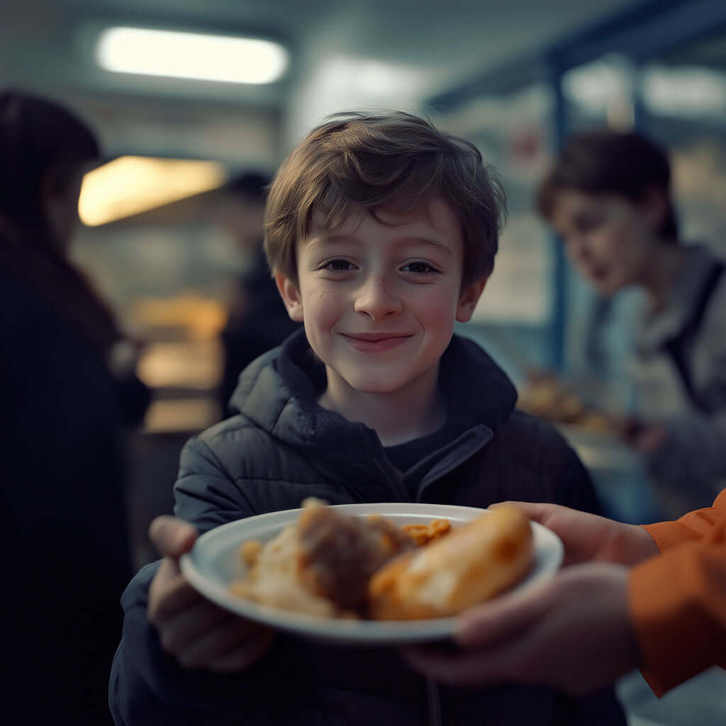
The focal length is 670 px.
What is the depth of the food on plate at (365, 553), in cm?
41.7
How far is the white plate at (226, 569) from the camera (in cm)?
42.3
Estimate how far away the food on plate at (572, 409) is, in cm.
163.0
